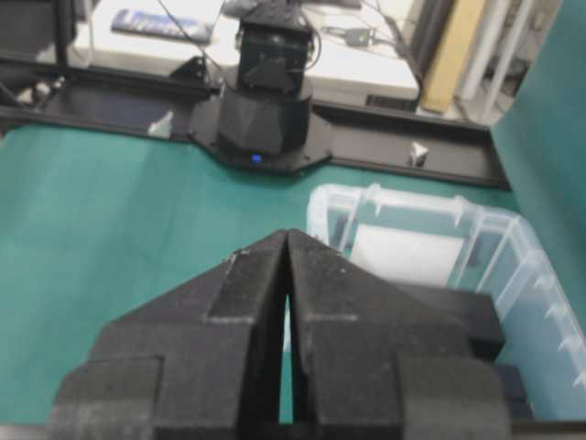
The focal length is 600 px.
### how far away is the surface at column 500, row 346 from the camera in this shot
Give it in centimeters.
46.0cm.

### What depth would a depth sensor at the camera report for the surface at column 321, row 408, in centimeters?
7.6cm.

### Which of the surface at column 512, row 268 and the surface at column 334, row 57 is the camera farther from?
The surface at column 334, row 57.

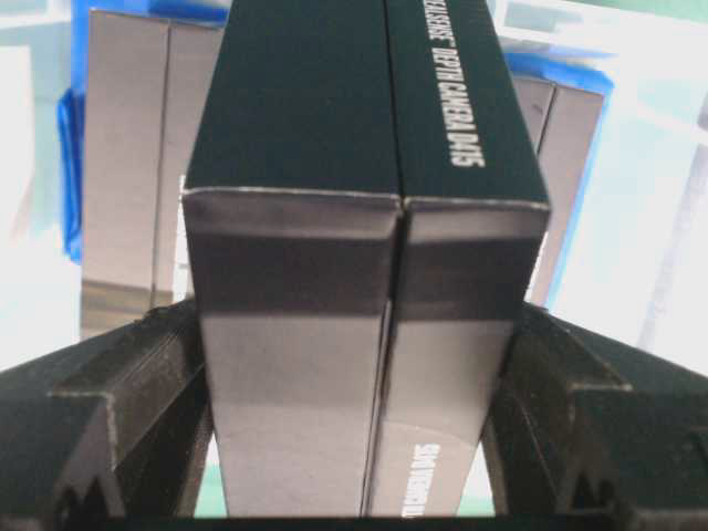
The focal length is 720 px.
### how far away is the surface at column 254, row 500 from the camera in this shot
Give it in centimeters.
14.8cm.

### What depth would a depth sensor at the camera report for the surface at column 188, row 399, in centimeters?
12.9cm.

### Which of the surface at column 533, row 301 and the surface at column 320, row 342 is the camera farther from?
The surface at column 533, row 301.

